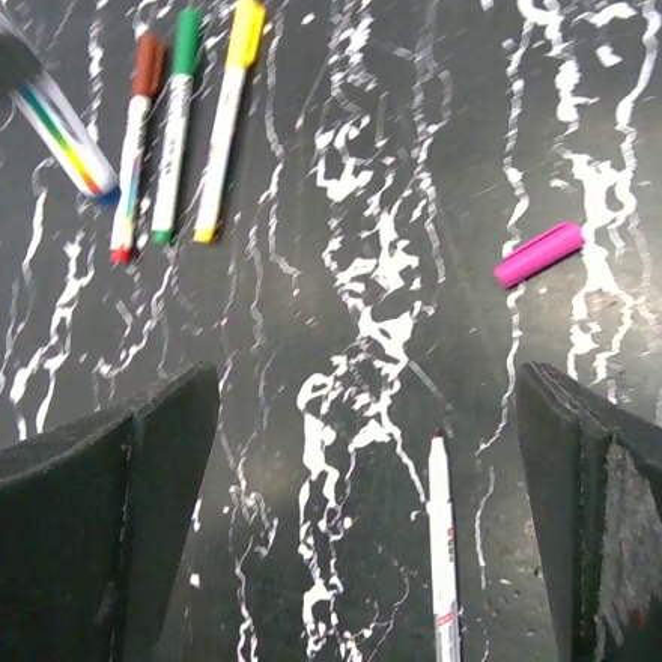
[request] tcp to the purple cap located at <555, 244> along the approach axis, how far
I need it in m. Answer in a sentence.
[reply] Only counting the approach direction, the purple cap located at <555, 244> is forward of the fingertip plane by 0.102 m.
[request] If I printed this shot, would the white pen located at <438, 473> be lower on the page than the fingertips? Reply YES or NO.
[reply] YES.
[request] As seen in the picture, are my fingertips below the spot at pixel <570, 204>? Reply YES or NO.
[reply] YES.
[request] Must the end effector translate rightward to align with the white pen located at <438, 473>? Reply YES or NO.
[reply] YES.
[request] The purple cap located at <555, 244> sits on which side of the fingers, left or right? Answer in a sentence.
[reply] To line up with the purple cap located at <555, 244>, the gripper must shift right.
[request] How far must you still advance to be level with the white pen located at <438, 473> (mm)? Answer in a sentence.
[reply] In the pointing direction, the distance still to close between the jaws and the white pen located at <438, 473> is 31 mm.
